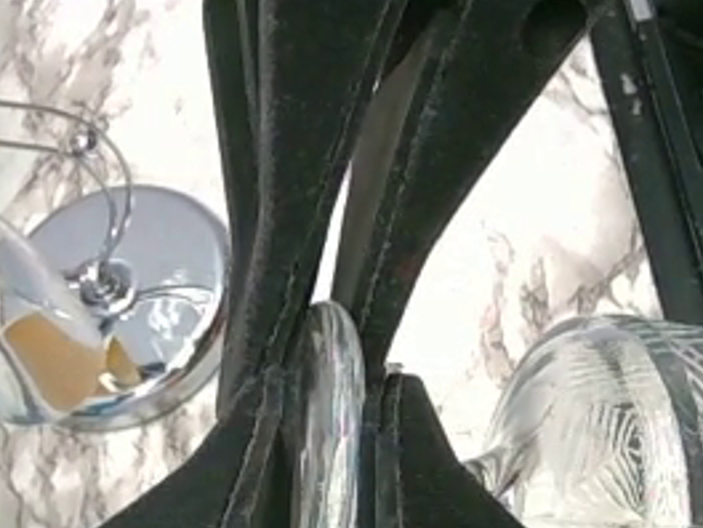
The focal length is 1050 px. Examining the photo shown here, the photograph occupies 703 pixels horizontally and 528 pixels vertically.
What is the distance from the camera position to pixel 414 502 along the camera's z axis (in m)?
0.096

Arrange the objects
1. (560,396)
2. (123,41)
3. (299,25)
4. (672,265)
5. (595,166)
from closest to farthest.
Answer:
(299,25) → (560,396) → (672,265) → (595,166) → (123,41)

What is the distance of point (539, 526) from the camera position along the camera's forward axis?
0.144 m

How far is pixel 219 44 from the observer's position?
0.588 ft

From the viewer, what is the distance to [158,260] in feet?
1.920

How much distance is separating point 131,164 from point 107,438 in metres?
0.179

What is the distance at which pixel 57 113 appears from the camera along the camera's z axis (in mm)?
681

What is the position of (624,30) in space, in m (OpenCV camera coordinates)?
(0.163, -0.139, 0.617)

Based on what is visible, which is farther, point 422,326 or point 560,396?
point 422,326

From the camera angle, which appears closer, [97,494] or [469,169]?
[469,169]

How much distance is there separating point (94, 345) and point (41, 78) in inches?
13.29

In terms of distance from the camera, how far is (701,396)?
0.467 ft

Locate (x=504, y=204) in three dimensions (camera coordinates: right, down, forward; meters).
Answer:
(0.085, -0.033, 0.578)

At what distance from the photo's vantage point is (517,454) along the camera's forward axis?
156mm

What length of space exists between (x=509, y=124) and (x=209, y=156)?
0.515m

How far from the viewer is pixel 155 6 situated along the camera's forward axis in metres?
0.714

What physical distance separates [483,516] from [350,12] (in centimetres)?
6.3

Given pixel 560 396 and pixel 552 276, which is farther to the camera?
pixel 552 276

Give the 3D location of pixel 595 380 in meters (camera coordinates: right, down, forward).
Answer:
(0.036, 0.017, 0.153)

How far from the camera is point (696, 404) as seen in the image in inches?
5.56

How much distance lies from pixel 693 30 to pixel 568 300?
17.6 centimetres

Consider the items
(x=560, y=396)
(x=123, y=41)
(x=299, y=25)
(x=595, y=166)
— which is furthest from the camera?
(x=123, y=41)

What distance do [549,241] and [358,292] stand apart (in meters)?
0.424
